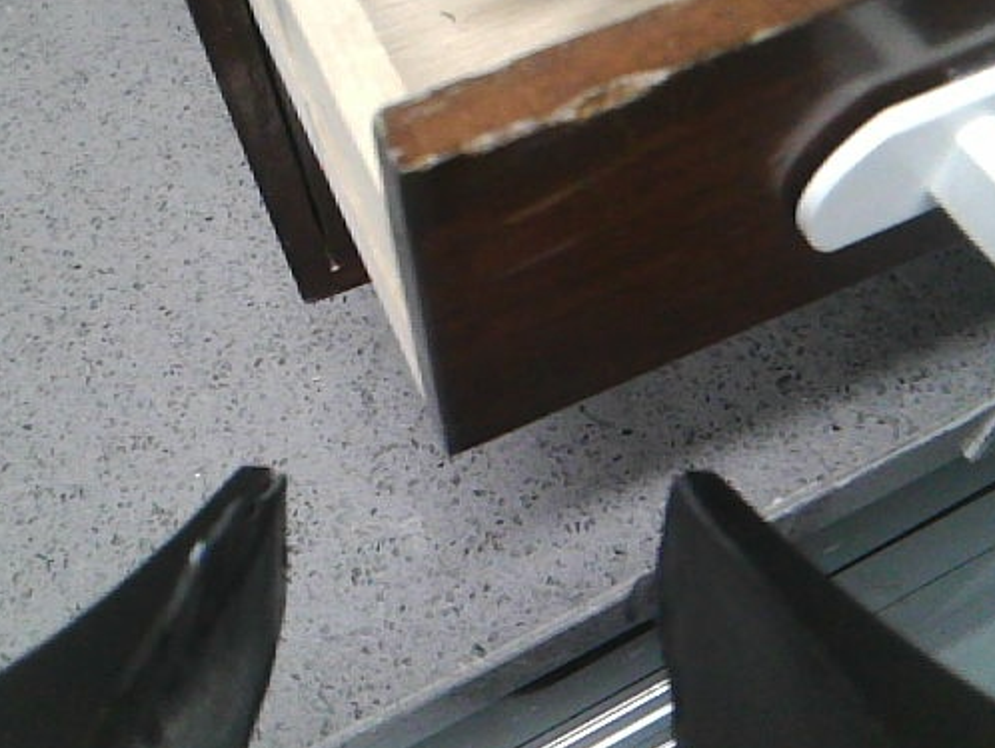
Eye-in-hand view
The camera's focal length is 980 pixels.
Input: Which way is the drawer seen at x=566, y=117 from the fingertips, left or right, and how far (cm)? Round it.
Output: right 1
Input: Should the gripper go up or down in the onboard camera view so it's aimed squarely at the white handle seen at x=948, y=149?
Output: up
Input: Give the horizontal offset in the image from the fingertips to the white handle seen at x=948, y=149. Measure in cm. Round it.
Output: right 7
Input: In the end effector frame, what up/down move lines me up with the drawer seen at x=566, y=117 (cm)? Round it.
Output: up 5
Input: Estimate the distance between the camera and the drawer seen at x=566, y=117. Measure in cm. Round it. Digits only.
Output: 10
Input: what's the forward distance to the white handle seen at x=948, y=149 from the fingertips along the approach axis
Measure in cm. Round it. Digits only.
Output: 3
